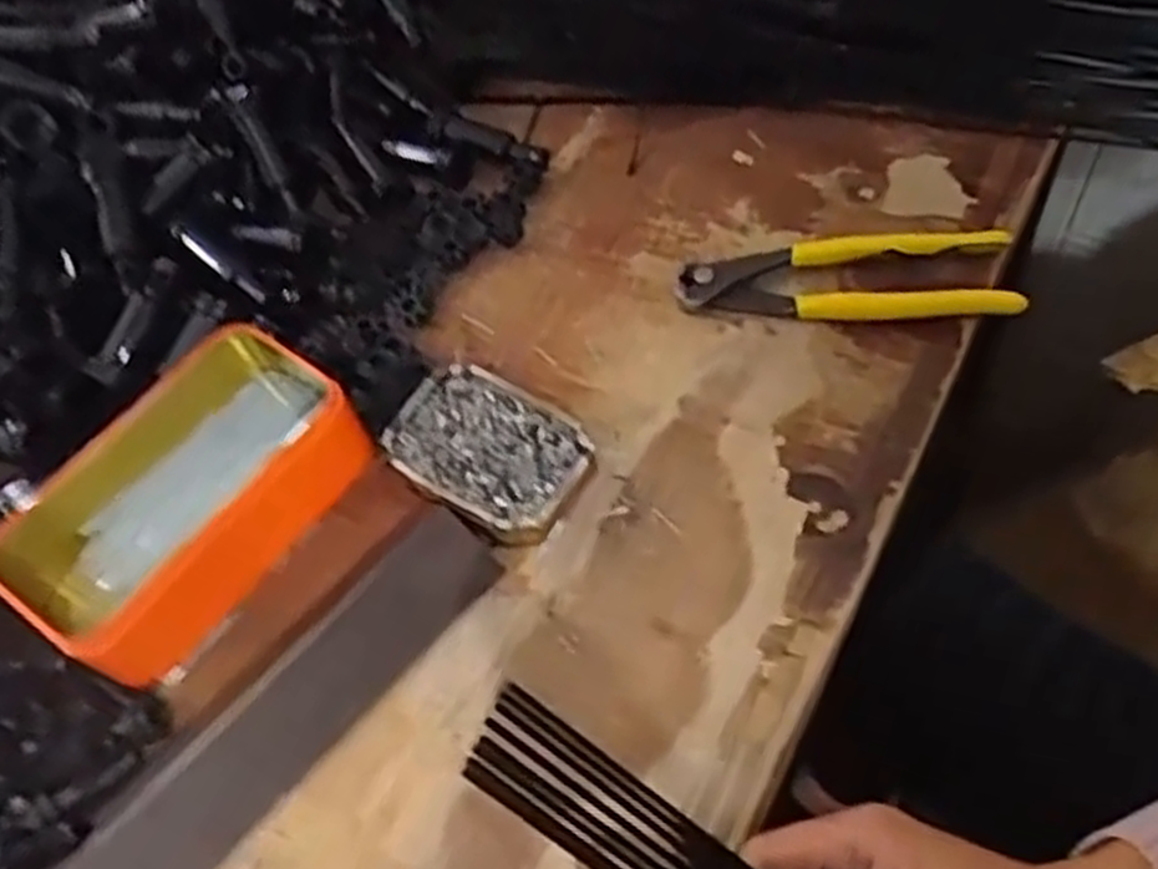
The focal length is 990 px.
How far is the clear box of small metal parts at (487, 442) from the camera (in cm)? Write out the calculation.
Edges: (410, 394), (567, 503)
True span parallel to the image plane ≈ 8.5 cm
Span in pixels = √((567 − 410)² + (503 − 394)²) = 191 px
Distance = focal length × true span ÷ span in pixels = 990 × 8.5 ÷ 191 = 44.1 cm
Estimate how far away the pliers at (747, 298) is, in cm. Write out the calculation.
Edges: (682, 307), (1022, 294)
True span parallel to the image plane ≈ 16.8 cm
Span in pixels = √((1022 − 682)² + (307 − 294)²) = 340 px
Distance = focal length × true span ÷ span in pixels = 990 × 16.8 ÷ 340 = 48.9 cm
